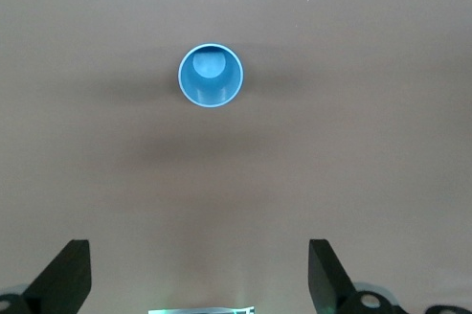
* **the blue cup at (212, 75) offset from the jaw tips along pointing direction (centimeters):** 39.0
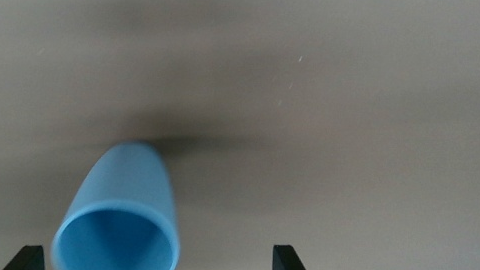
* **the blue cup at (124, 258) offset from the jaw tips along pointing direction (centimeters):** 11.6
